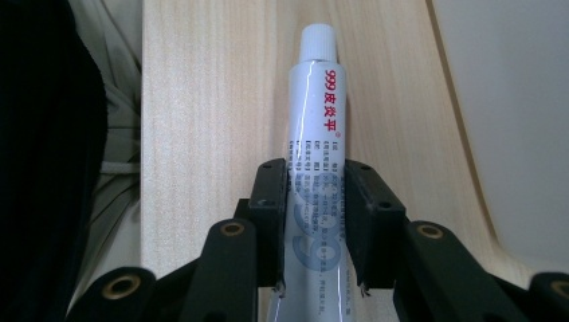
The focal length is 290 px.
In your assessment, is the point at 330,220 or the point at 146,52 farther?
the point at 146,52

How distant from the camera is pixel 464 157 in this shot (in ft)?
0.408

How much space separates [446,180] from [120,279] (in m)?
0.121

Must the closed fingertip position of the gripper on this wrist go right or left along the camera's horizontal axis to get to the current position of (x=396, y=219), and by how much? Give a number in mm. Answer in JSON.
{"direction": "right", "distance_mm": 17}

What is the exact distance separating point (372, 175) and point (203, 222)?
6.6 centimetres

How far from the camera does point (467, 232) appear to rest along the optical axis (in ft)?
0.390

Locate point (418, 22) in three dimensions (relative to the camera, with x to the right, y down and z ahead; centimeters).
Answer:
(6.3, -6.5, 13.6)

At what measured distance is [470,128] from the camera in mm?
127

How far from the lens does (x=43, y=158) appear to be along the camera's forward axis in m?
0.151

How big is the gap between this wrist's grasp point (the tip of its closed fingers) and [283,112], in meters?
0.030

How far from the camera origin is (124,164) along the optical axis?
0.206m

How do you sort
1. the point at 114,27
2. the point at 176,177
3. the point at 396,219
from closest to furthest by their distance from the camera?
the point at 396,219, the point at 176,177, the point at 114,27

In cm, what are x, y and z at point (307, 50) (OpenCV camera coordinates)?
(0.7, -3.4, 9.0)

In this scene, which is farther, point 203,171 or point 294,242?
point 203,171

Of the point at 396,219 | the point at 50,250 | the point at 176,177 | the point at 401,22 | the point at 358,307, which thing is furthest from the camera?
the point at 50,250

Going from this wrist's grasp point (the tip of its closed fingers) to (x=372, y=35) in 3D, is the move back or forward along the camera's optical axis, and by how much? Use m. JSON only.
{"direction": "forward", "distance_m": 0.019}

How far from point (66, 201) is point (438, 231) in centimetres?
18.6

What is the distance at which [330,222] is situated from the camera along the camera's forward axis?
80mm

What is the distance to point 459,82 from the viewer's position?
0.130 m

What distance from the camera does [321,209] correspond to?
0.261 feet

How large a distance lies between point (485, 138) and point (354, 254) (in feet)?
0.294

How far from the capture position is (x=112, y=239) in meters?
0.186

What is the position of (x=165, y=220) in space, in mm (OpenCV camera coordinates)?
(-45, 23, 111)

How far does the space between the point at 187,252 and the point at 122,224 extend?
0.360ft

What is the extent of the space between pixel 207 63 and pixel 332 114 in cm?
6.7

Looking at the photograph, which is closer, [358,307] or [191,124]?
[358,307]

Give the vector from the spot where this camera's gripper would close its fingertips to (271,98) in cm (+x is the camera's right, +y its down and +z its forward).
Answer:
(-1.4, -3.3, 1.0)
